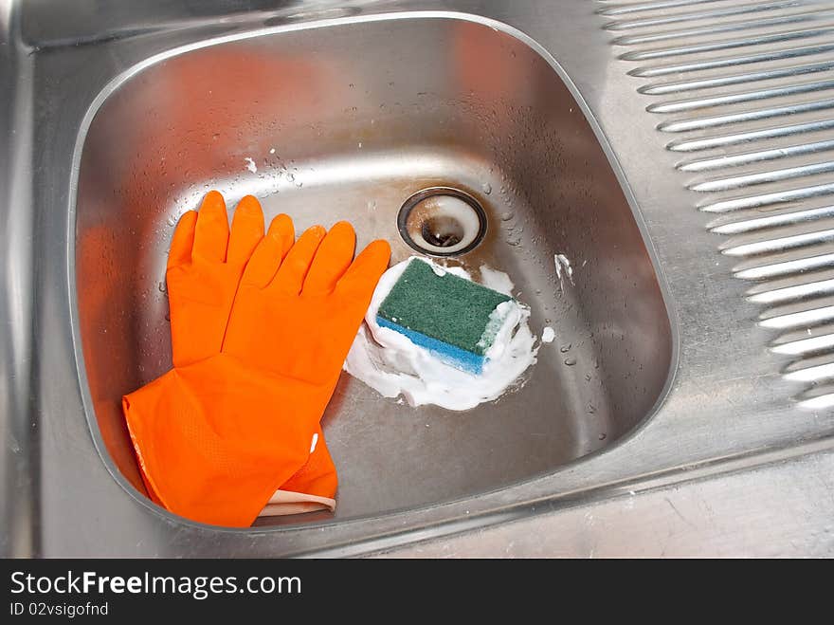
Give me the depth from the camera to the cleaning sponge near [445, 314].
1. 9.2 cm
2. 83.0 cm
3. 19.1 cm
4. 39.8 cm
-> 2
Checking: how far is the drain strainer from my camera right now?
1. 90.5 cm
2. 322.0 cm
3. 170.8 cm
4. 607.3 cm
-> 1
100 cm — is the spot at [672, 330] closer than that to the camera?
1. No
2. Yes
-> 2
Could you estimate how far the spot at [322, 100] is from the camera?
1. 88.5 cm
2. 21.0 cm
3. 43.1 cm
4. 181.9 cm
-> 1
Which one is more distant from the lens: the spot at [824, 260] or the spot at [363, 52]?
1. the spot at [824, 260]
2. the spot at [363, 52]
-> 2
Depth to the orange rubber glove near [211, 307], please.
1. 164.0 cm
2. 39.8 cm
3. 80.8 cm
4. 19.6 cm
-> 3
